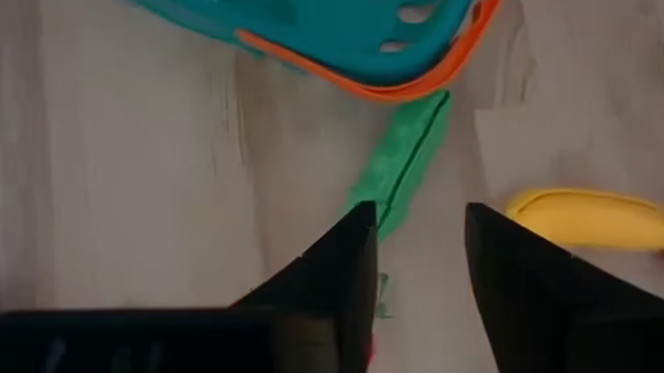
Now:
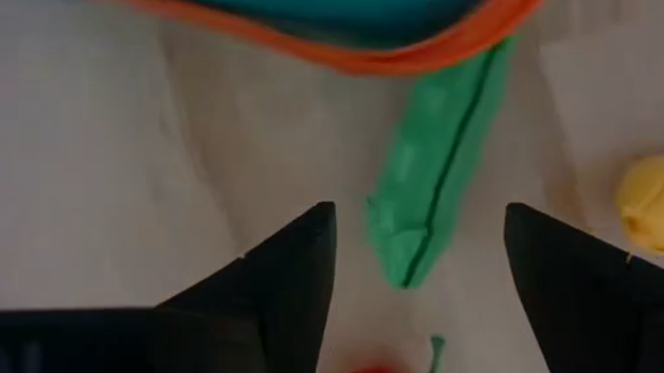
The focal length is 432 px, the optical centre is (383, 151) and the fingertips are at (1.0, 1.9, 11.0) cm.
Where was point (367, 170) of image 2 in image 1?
[355, 169]
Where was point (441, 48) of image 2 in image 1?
[408, 89]
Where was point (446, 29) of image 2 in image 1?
[411, 81]
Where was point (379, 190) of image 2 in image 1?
[359, 182]
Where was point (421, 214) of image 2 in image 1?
[385, 197]
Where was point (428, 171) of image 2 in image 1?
[393, 172]
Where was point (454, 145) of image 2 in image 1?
[411, 157]
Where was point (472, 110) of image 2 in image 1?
[423, 137]
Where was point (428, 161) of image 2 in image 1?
[397, 166]
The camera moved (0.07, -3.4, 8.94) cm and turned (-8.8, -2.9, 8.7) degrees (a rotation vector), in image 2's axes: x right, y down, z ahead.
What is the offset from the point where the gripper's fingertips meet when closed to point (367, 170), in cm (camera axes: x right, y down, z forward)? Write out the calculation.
Same point in image 1: (355, 169)
Lens distortion: small
Corrected for the turn = (355, 169) rotated by (8.8, 2.9, -8.7) degrees = (375, 105)
Parallax in y = 105 - 170 = -65 px
Pixels from centre = 105 - 151 = -46 px
Depth = (focal length * move down - pixels from centre * move ahead) / parallax = (432 * (-3.4) - (-46) * 8.94) / (-65) = (-1468.8 - (-411.24)) / (-65) = -1057.56 / (-65) = 16.3 cm
Right of the camera = (x - centre x) * depth / focal length = (367 - 383) * 16.3 / 432 = -0.6 cm
Down from the camera = (y - centre y) * depth / focal length = (170 - 151) * 16.3 / 432 = 0.7 cm
Offset = (right, down, depth) - fingertips = (-0.6, 0.7, 16.3) - (1.0, 1.9, 11.0) = (-1.6, -1.2, 5.3) cm
Would closing now pinch that exact spot? no
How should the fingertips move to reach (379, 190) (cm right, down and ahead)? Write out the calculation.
Same point in image 1: (359, 182)
Lens distortion: small
Corrected for the turn = (359, 182) rotated by (8.8, 2.9, -8.7) degrees = (381, 117)
Parallax in y = 117 - 190 = -73 px
Pixels from centre = 117 - 151 = -34 px
Depth = (focal length * move down - pixels from centre * move ahead) / parallax = (432 * (-3.4) - (-34) * 8.94) / (-73) = (-1468.8 - (-303.96)) / (-73) = -1164.84 / (-73) = 16.0 cm
Right of the camera = (x - centre x) * depth / focal length = (379 - 383) * 16.0 / 432 = -0.1 cm
Down from the camera = (y - centre y) * depth / focal length = (190 - 151) * 16.0 / 432 = 1.4 cm
Offset = (right, down, depth) - fingertips = (-0.1, 1.4, 16.0) - (1.0, 1.9, 11.0) = (-1.1, -0.5, 5.0) cm
Would closing now pinch that exact spot? no
